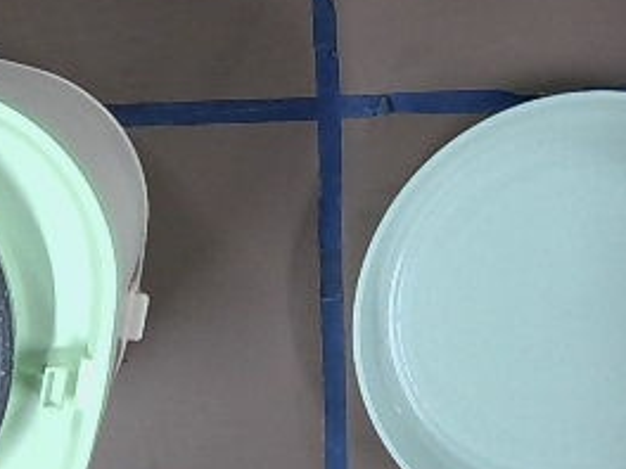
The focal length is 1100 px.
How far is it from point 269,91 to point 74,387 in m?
0.190

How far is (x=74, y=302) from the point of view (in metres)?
0.315

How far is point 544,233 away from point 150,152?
0.174 meters

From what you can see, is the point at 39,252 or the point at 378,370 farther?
the point at 378,370

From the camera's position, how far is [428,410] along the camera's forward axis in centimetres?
48.8

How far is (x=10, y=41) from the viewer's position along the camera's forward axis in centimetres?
46.0

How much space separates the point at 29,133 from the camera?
1.001ft

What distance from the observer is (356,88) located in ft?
1.539

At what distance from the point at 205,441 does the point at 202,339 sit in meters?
0.048

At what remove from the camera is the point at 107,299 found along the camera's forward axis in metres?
0.317

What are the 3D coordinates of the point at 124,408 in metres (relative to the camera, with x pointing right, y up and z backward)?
(-0.085, -0.079, -0.496)

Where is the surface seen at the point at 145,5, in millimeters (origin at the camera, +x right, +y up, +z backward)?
(-71, 97, -459)

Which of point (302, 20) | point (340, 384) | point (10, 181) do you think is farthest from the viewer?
point (340, 384)

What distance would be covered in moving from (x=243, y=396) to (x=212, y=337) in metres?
0.031

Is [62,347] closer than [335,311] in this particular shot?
Yes

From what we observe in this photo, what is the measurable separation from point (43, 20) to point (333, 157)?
0.448 feet

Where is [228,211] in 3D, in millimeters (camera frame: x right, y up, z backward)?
(-37, 10, -479)

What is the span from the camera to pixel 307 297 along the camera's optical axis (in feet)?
1.602

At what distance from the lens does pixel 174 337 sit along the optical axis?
0.490m

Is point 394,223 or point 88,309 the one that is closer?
point 88,309

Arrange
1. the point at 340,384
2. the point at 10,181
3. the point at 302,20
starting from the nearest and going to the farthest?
the point at 10,181, the point at 302,20, the point at 340,384

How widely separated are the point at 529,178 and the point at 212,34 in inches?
5.85

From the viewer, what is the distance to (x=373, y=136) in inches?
18.65
